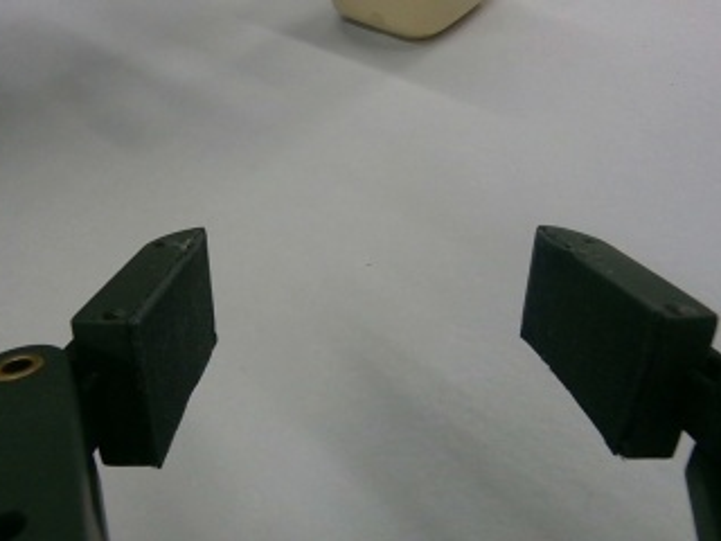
Depth reading at the point at (690, 149)?
20.7 cm
Which is nearer to us in this shot, the point at (557, 134) or the point at (221, 503)?
The point at (221, 503)
Range to the point at (366, 167)?
22.0 cm
Tell me: the point at (25, 393) or the point at (291, 517), which is nearer the camera?
The point at (25, 393)
